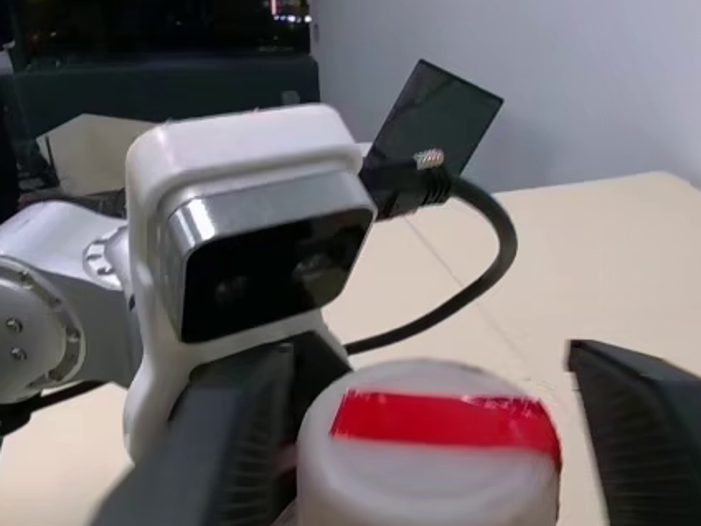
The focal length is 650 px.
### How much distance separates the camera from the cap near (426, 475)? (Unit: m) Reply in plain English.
About 0.081 m from the camera.

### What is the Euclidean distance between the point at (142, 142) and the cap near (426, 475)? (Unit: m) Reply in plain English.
My estimate is 0.074 m.

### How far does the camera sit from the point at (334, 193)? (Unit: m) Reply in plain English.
The point at (334, 193) sits about 0.120 m away.

